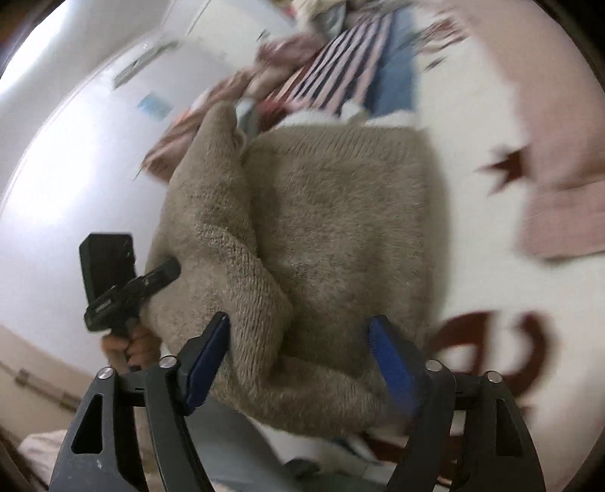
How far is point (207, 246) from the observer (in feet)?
0.411

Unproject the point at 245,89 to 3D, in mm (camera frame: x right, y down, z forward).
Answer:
(-251, -813, 898)

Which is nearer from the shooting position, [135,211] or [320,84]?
[320,84]

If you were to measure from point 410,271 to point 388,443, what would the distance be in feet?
0.350

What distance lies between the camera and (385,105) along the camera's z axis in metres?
0.247

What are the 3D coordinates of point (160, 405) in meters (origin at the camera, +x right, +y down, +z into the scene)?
(-0.044, 0.047, 0.054)

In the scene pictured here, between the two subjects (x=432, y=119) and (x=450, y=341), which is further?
(x=432, y=119)

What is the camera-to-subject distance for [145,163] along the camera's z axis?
2.245 ft

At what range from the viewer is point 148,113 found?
192.4cm

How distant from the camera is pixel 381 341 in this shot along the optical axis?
0.097 metres

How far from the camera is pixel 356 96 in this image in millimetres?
321

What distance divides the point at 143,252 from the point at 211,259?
94.70 inches

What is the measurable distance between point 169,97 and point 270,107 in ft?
9.327

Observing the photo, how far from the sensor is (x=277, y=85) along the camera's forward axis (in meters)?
0.866

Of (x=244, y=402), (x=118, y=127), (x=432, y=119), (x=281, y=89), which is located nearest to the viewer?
(x=244, y=402)

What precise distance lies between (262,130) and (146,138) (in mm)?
2495

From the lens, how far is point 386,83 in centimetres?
27.3

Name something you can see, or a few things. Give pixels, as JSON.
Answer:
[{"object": "pink pillow", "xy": [560, 212]}]
